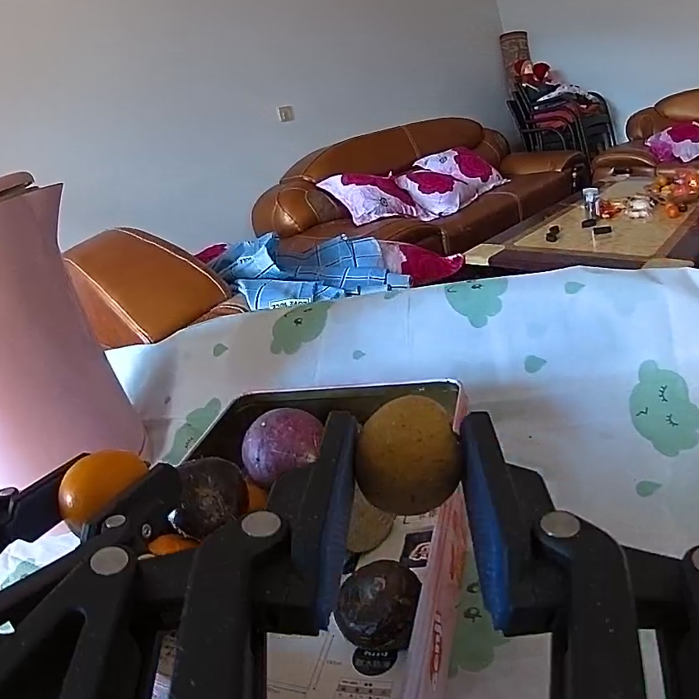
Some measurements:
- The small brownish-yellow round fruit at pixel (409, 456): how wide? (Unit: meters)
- About 0.023m
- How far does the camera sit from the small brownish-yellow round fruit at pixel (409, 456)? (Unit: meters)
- About 0.105m
